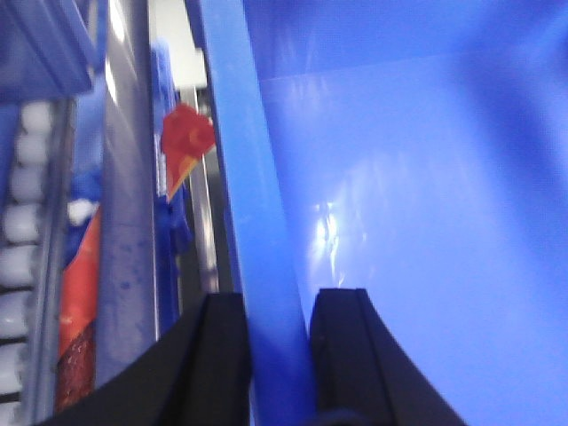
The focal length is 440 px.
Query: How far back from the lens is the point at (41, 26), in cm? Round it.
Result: 33
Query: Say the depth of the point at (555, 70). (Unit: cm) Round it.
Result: 36
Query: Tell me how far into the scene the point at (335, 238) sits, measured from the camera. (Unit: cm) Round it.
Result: 29
